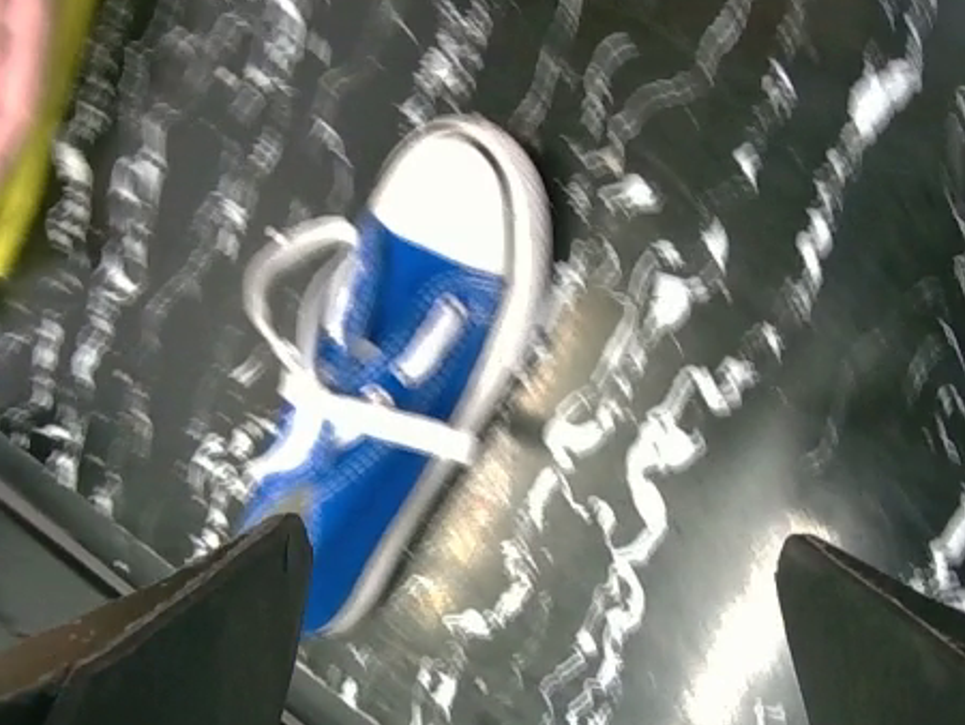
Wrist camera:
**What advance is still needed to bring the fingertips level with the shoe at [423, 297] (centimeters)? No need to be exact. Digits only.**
19

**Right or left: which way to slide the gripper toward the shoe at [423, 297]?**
left

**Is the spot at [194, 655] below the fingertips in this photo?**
yes

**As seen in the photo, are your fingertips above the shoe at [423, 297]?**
no

